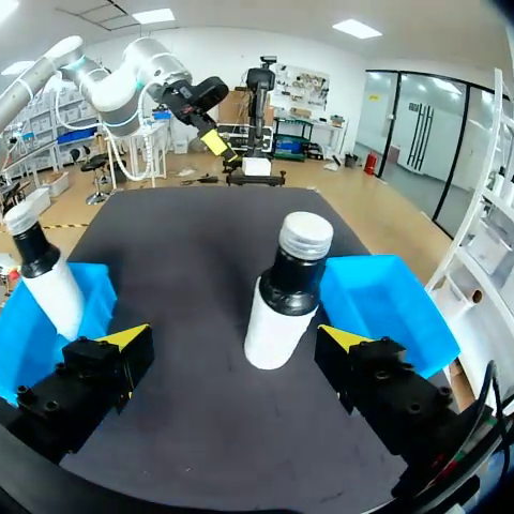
The width of the cap @ (305, 236) is 4 centimetres.
In camera coordinates, the cap @ (305, 236) has a depth of 16 centimetres.
